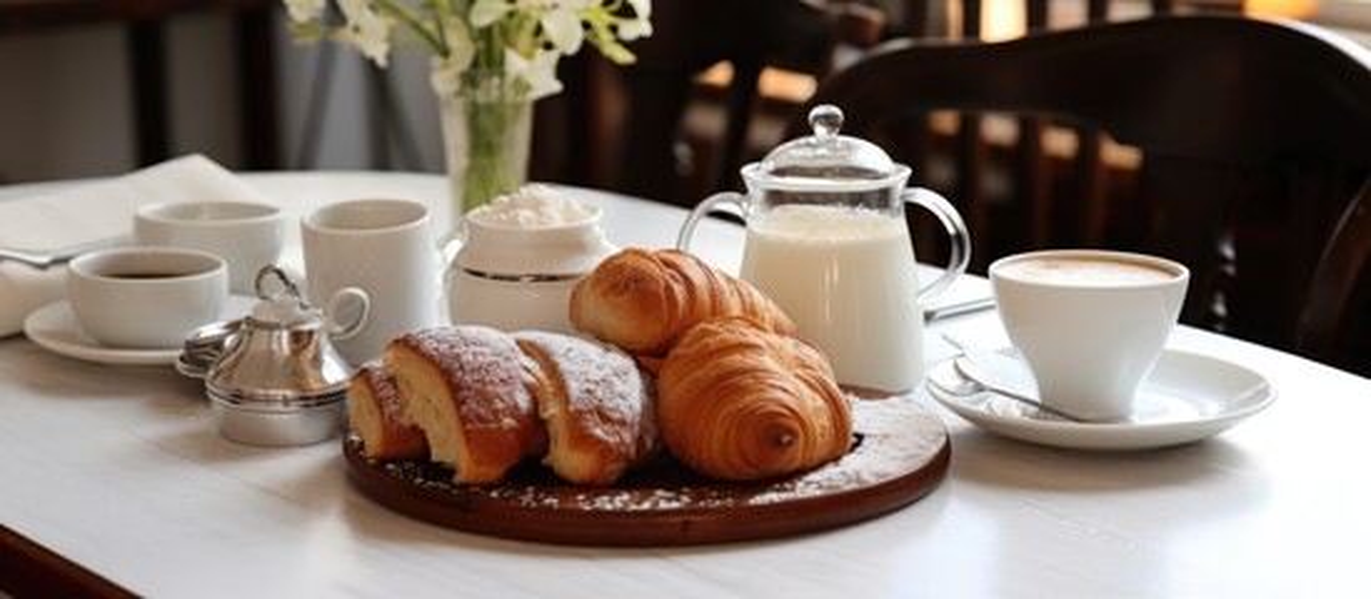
the white sugar bowl located at (x=525, y=260) how wide
Give it in m. A rough figure will do. -> 0.1
Planning a pinch grasp: is the white coffee cup located at (x=1090, y=323) narrower than the 0.04 meters finger gap? -> No
Before the grasp: does the glass milk jug located at (x=840, y=250) fit within a 0.3 meters grip aperture? -> Yes
